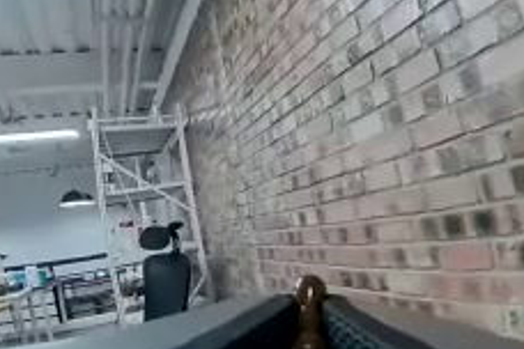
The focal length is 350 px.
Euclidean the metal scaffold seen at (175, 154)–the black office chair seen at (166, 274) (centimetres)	99.6
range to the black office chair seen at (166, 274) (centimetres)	164.1
